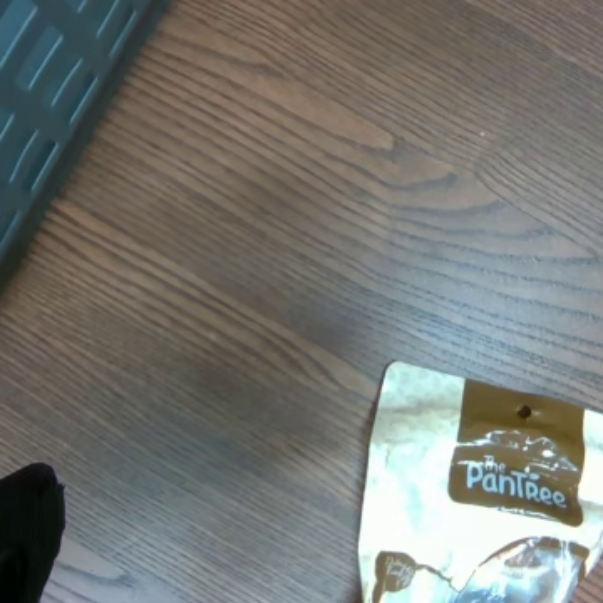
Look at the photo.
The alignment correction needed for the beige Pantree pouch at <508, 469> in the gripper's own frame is 9cm right and 13cm down.
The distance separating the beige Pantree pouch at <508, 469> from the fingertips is 21cm.
